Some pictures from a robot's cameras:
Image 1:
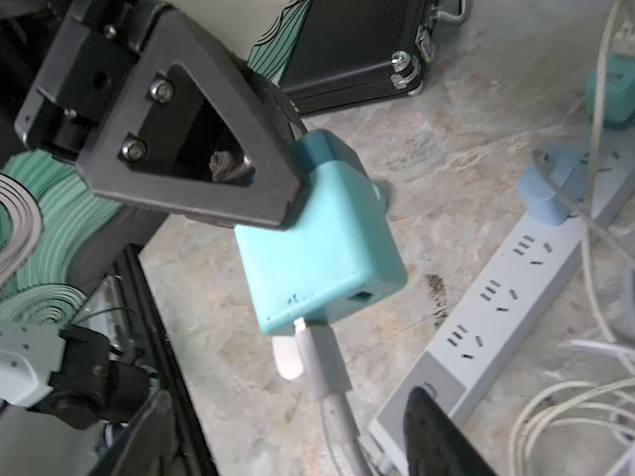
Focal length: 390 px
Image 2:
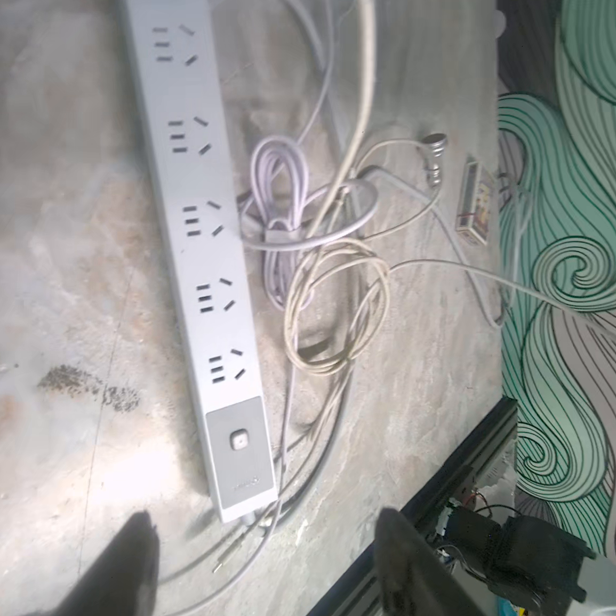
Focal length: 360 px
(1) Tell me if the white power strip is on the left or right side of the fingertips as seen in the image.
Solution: left
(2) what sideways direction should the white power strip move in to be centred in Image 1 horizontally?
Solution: left
